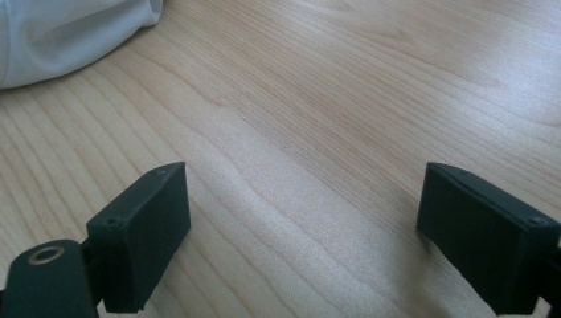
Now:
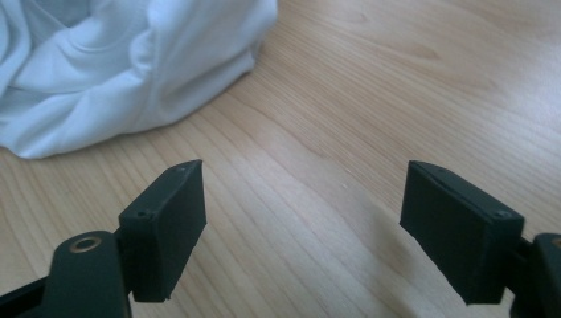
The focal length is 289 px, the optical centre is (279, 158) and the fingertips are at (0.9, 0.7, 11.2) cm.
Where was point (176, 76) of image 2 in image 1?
[42, 13]
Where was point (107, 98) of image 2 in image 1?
out of view
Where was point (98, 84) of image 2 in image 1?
out of view
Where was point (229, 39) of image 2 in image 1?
out of view
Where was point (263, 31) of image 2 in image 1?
out of view
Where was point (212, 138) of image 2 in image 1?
[105, 92]
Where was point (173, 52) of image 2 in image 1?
out of view
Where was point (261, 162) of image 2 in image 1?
[154, 113]
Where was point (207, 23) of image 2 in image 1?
out of view
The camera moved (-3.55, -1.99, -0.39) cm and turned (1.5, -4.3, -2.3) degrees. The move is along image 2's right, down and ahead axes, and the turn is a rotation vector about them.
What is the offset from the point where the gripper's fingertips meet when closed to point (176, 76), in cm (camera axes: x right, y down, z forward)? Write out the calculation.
Same point in image 1: (42, 13)
Lens distortion: small
Without the rotation = (42, 13) rotated by (-1.5, 4.3, 2.3) degrees = (84, 22)
Shift in x = 84 - 176 = -92 px
Pixels from centre = 84 - 279 = -195 px
Depth = (focal length * move right - pixels from centre * move ahead) / shift = (289 * (-3.55) - (-195) * (-0.39)) / (-92) = (-1025.95 - 76.05) / (-92) = -1102 / (-92) = 12.0 cm
Right of the camera = (x - centre x) * depth / focal length = (176 - 279) * 12.0 / 289 = -4.3 cm
Down from the camera = (y - centre y) * depth / focal length = (76 - 158) * 12.0 / 289 = -3.4 cm
Offset = (right, down, depth) - fingertips = (-4.3, -3.4, 12.0) - (0.9, 0.7, 11.2) = (-5.2, -4.1, 0.8) cm
Between the fingers? no
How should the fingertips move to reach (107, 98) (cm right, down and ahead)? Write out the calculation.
Same point in image 1: out of view, so can't triangulate
Estimated depth ~ 12.4 cm
Right of the camera = (x - centre x) * depth / focal length = (107 - 279) * 12.4 / 289 = -7.4 cm
Down from the camera = (y - centre y) * depth / focal length = (98 - 158) * 12.4 / 289 = -2.6 cm
Offset = (right, down, depth) - fingertips = (-7.4, -2.6, 12.4) - (0.9, 0.7, 11.2) = (-8.3, -3.3, 1.2) cm
Between the fingers? no
